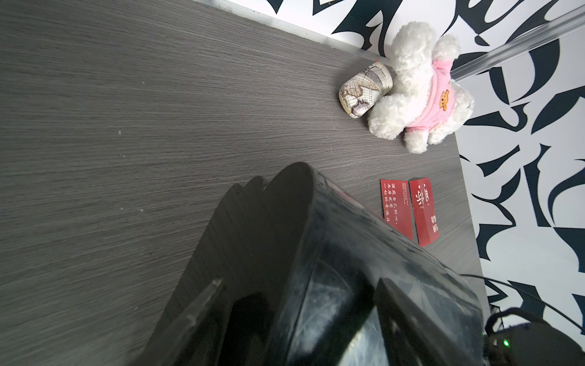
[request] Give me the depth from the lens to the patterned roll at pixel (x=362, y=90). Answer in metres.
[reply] 0.369 m
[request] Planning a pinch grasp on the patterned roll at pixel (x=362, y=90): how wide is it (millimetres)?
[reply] 61 mm
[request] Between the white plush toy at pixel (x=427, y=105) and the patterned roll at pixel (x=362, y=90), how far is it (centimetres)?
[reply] 15.5 cm
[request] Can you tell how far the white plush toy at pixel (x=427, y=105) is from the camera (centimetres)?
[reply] 41.6 cm
